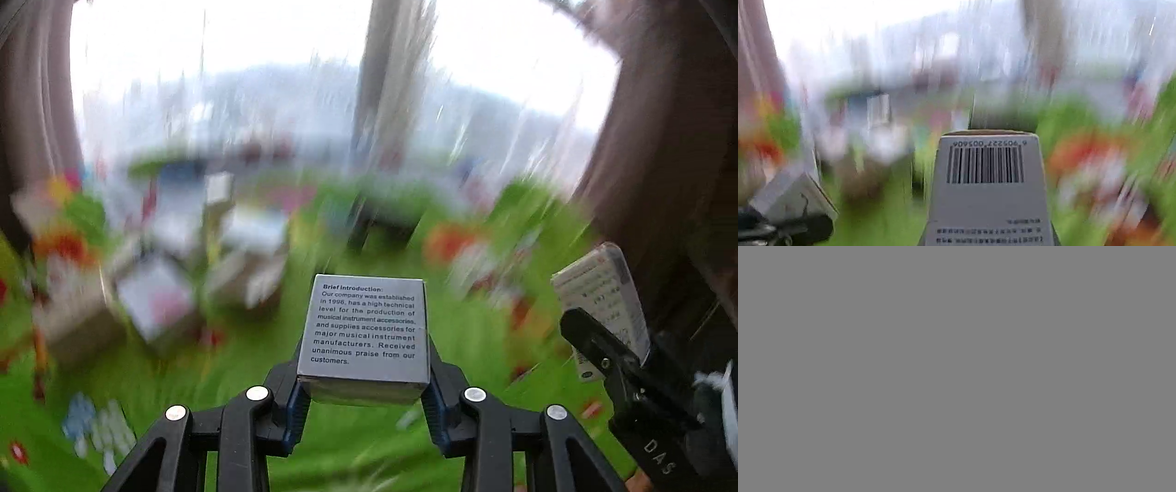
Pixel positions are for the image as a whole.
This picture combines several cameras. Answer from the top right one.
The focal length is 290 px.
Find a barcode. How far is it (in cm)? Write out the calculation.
Pixel: (985, 164)
Opposite edges: (947, 165), (1022, 164)
Size in the image = √((1022 - 947)² + (165 - 164)²) = 75 px
Real size ≈ 2.6 cm
Distance from the camera = focal length × real size / size in the image = 290 × 2.6 / 75 = 10.1 cm
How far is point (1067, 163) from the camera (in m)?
0.339
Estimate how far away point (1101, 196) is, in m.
0.282
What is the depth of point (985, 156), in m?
0.102
